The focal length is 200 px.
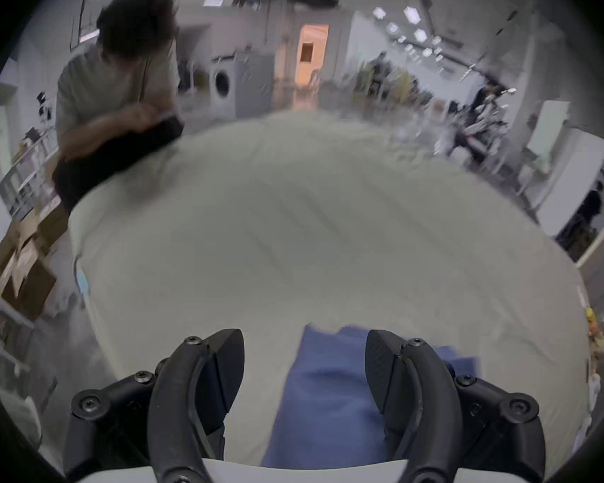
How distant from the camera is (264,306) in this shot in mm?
246

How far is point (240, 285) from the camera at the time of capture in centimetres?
26.4

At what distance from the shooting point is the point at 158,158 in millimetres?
555

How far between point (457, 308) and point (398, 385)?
0.284 metres

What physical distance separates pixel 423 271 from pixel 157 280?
42.7cm

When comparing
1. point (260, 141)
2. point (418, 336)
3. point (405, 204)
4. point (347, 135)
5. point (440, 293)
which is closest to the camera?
point (418, 336)

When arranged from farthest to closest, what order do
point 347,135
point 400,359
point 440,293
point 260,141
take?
1. point 347,135
2. point 260,141
3. point 440,293
4. point 400,359

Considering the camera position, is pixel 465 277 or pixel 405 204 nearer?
pixel 465 277

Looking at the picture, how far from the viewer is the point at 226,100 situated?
185.5 centimetres

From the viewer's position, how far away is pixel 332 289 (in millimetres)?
268

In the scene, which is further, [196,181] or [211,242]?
[196,181]

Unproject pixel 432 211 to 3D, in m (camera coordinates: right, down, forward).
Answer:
(0.318, -0.074, 0.421)

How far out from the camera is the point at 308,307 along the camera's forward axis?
0.813 feet

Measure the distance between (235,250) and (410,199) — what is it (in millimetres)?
418

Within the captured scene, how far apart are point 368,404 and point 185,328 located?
0.770 ft

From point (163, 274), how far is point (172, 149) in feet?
1.964

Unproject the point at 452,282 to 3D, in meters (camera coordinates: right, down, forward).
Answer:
(0.263, 0.072, 0.283)

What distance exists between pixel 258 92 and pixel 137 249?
2.371 m

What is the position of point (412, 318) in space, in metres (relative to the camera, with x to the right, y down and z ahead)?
(0.154, 0.107, 0.240)

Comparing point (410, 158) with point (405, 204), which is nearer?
point (405, 204)

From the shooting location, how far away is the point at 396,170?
557mm

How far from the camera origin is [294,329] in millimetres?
227

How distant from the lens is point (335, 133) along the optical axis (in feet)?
2.527
